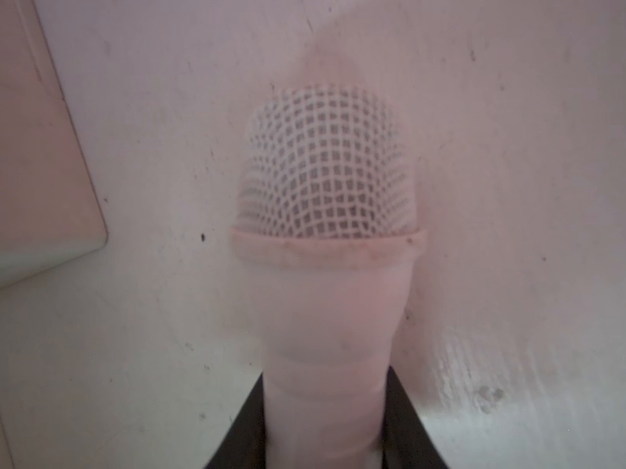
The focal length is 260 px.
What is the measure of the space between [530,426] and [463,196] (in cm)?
7.8

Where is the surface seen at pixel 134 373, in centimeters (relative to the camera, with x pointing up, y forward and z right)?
(-6.1, 12.6, -8.3)

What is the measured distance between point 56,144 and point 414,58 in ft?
0.47

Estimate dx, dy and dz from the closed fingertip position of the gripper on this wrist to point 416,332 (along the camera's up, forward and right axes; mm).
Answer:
(17, 0, 34)

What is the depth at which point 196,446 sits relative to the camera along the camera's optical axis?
12.2 cm

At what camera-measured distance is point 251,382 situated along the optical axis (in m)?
0.11

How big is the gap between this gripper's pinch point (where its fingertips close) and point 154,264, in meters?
0.09

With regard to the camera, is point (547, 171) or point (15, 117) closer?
point (547, 171)

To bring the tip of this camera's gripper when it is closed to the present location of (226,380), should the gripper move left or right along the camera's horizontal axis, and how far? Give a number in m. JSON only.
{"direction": "left", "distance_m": 0.042}

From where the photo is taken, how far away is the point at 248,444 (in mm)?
68

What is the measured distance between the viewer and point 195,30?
0.10 meters

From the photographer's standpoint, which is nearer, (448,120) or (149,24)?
(448,120)

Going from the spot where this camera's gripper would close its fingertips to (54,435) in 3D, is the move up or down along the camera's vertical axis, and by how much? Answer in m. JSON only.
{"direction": "down", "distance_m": 0.047}

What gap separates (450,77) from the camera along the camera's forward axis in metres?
0.09

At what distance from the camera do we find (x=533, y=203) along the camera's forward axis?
0.270 feet

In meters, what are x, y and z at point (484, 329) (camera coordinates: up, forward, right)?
(-0.031, 0.089, 0.060)

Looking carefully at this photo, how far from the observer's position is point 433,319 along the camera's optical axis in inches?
3.67

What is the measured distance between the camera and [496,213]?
0.280 feet

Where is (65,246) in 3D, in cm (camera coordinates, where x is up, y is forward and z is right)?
(-0.5, 11.0, -10.0)

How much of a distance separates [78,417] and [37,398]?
0.087 feet

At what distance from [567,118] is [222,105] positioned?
118 mm

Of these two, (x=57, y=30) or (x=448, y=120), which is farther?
(x=57, y=30)

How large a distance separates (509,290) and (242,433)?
0.300ft

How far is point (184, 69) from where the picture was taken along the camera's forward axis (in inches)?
4.23

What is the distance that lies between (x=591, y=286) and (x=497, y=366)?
0.124ft
